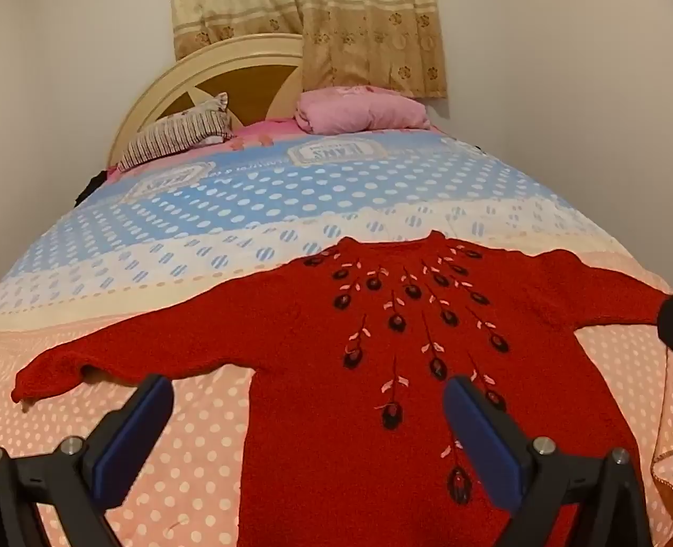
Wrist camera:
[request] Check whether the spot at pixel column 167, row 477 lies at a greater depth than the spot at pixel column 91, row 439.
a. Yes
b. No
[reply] a
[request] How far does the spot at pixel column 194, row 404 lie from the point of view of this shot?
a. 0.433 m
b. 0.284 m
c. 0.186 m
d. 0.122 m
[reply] b
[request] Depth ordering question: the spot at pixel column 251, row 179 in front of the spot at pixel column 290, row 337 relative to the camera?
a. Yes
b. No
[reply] b
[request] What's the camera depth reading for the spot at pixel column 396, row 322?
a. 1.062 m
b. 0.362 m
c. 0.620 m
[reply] b
